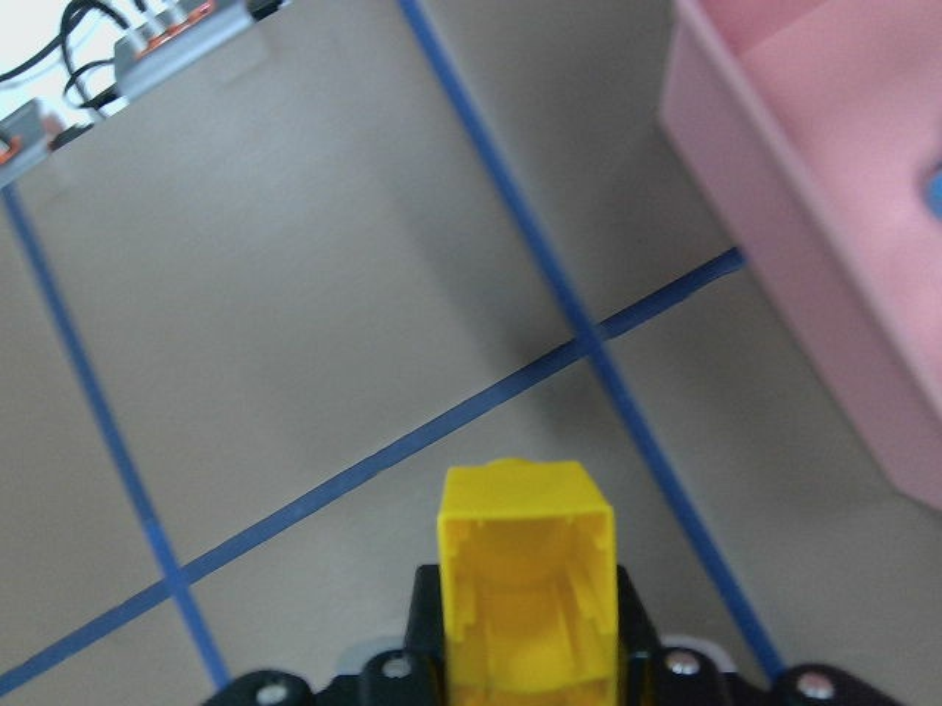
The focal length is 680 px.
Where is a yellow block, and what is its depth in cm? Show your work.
Position in the image: (524, 528)
Edge pixels: (442, 583), (615, 583)
Span in the image = 615 - 442 = 173 px
Physical span ≈ 3.2 cm
Distance from the camera = focal length * physical span / span in the image = 680 * 3.2 / 173 = 12.6 cm
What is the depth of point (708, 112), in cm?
27.1
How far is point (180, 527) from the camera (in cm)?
35.3
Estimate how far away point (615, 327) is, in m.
0.33
